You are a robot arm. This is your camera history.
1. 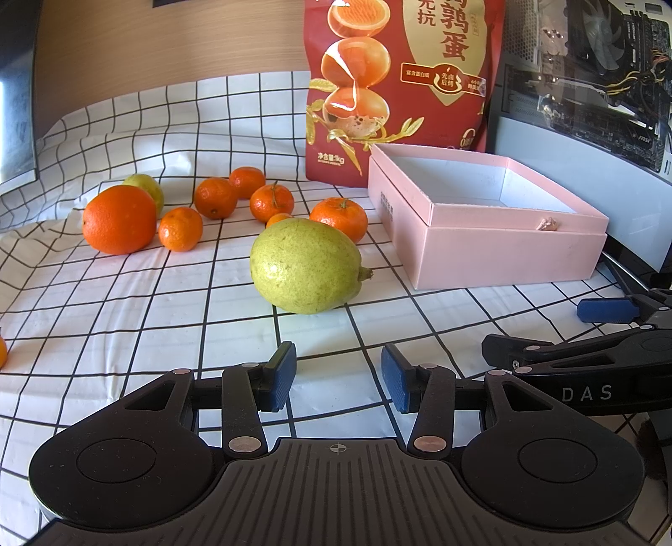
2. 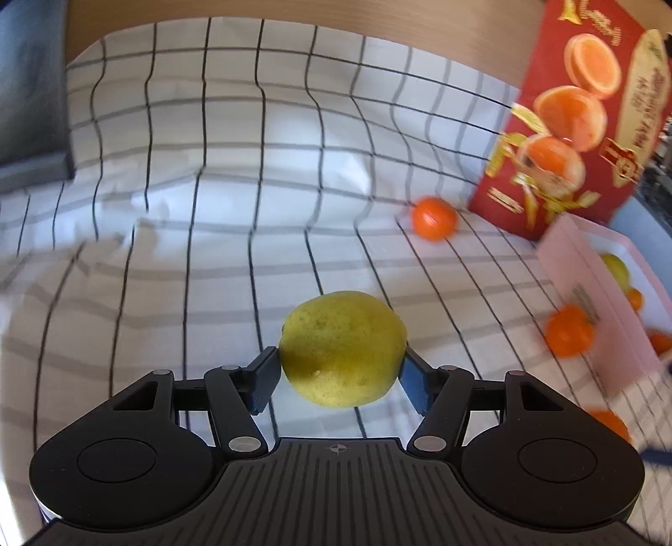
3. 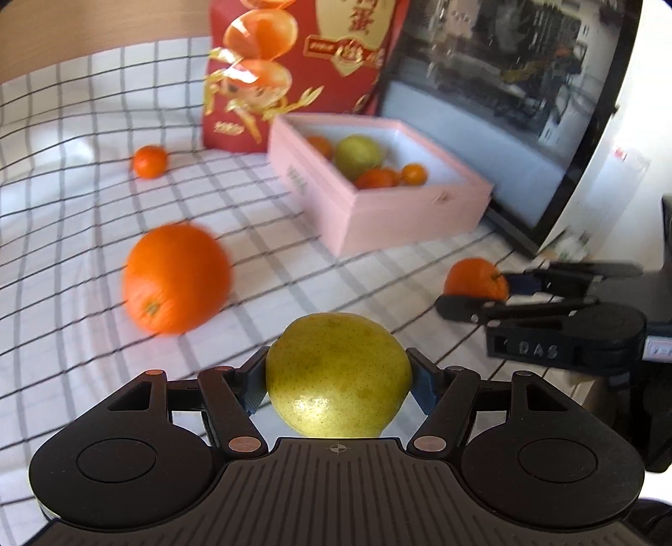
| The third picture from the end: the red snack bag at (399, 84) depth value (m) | 0.321 |
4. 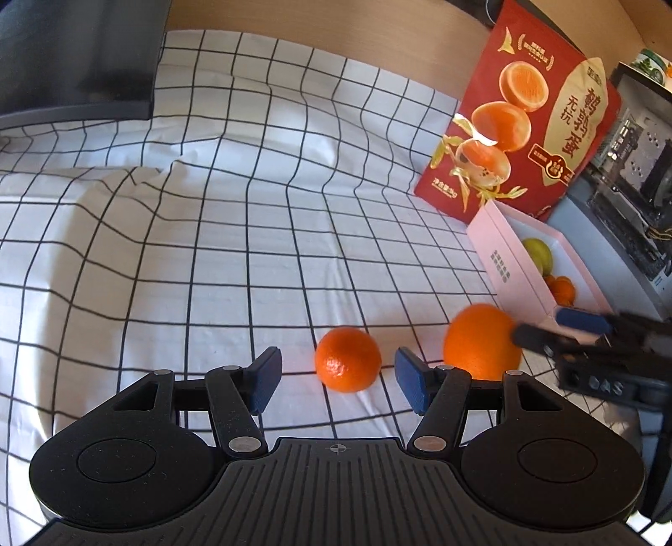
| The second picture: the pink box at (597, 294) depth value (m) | 0.229 |
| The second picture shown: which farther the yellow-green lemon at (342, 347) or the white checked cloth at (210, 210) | white checked cloth |
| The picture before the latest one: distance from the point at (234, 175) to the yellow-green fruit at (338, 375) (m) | 0.312 |
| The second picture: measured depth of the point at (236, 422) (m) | 0.069 |
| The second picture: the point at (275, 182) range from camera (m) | 0.227 |
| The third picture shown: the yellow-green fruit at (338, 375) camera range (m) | 0.106 |
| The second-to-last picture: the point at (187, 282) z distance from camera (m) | 0.157 |
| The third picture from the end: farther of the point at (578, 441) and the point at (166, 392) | point at (166, 392) |
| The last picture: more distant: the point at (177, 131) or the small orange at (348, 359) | point at (177, 131) |
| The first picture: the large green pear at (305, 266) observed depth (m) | 0.169 |
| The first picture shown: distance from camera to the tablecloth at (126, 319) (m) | 0.187 |
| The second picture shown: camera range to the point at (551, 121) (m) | 0.239 |
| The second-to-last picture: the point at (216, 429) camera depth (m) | 0.065 |
